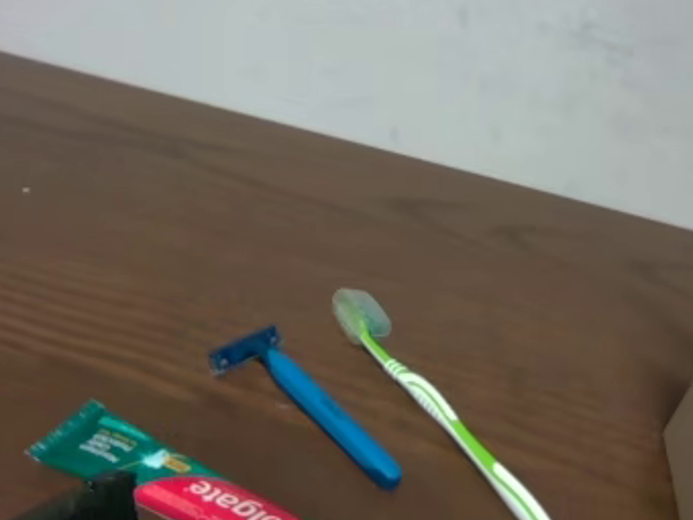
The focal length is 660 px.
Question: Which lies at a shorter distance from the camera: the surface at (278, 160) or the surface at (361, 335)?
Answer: surface at (361, 335)

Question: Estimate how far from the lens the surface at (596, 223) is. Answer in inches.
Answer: 22.5

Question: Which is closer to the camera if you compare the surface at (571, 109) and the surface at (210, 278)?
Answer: surface at (210, 278)

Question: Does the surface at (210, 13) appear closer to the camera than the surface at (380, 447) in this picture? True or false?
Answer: False.

